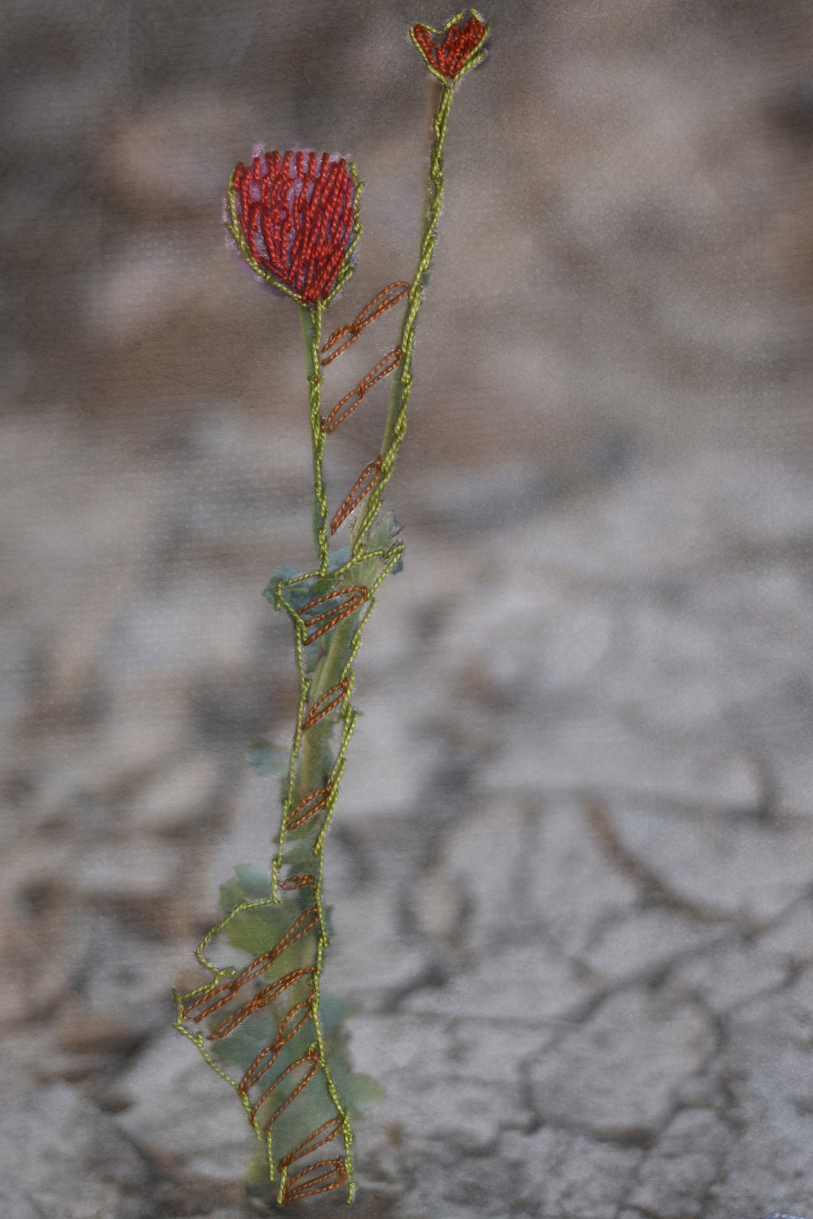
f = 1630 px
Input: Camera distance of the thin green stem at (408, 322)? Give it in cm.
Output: 19.6 cm.
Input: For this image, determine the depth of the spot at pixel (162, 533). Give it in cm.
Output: 20.9 cm.
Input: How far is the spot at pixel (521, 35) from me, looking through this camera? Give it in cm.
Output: 19.9 cm.
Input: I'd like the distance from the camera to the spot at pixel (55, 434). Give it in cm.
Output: 20.7 cm.
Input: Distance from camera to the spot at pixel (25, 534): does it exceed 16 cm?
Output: Yes.
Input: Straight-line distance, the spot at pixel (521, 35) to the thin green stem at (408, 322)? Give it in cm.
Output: 3.8 cm.
